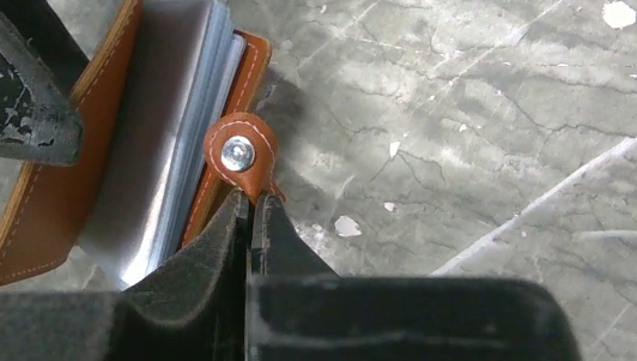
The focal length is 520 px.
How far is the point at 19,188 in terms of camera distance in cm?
12.8

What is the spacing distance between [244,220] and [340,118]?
0.062 m

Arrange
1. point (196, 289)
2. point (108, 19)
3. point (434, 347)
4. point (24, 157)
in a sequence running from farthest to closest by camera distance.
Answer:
point (108, 19), point (24, 157), point (196, 289), point (434, 347)

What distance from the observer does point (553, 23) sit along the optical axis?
0.144 metres

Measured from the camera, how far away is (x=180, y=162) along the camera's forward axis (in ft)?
0.484

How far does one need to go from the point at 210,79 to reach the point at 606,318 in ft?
0.400

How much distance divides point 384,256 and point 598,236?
0.187ft

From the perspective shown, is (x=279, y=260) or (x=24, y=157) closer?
(x=279, y=260)

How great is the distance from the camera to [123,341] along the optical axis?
37 mm

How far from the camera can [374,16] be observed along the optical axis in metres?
0.164

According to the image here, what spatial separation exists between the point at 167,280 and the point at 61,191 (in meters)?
0.078

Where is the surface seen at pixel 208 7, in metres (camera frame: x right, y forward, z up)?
(-0.031, 0.141, 0.048)

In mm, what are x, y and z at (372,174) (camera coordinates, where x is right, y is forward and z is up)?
(17, 164, 2)

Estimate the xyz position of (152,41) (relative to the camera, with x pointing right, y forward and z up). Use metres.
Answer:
(-0.051, 0.153, 0.042)

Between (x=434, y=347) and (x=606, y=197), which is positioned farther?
(x=606, y=197)

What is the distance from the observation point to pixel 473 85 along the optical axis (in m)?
0.153

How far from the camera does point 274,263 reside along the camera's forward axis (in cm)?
9.2

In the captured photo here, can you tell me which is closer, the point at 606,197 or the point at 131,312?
the point at 131,312

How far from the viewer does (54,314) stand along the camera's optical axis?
0.105 ft

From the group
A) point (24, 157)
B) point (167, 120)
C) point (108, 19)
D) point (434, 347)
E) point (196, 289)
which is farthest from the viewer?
point (108, 19)

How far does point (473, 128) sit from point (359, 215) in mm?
43

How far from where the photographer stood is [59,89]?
0.120 meters

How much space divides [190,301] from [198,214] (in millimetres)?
84
